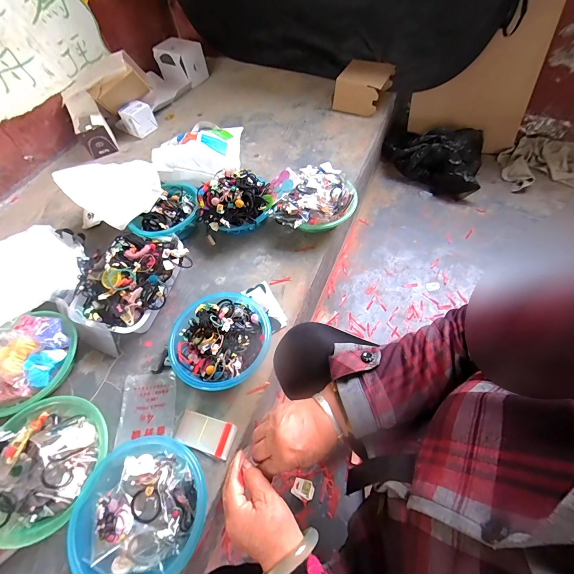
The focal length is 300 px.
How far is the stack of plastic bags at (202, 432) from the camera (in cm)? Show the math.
Edge pixels: (179, 424), (232, 444)
Physical size: about 11.9 cm
Size in pixels = sqrt((232 - 179)^2 + (444 - 424)^2) = 57 px
Distance = focal length * physical size / size in pixels = 300 * 11.9 / 57 = 62.6 cm
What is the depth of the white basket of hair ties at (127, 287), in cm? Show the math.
Edge pixels: (86, 318), (177, 237)
Physical size: about 31.8 cm
Size in pixels = sqrt((177 - 86)^2 + (318 - 237)^2) = 122 px
Distance = focal length * physical size / size in pixels = 300 * 31.8 / 122 = 78.2 cm
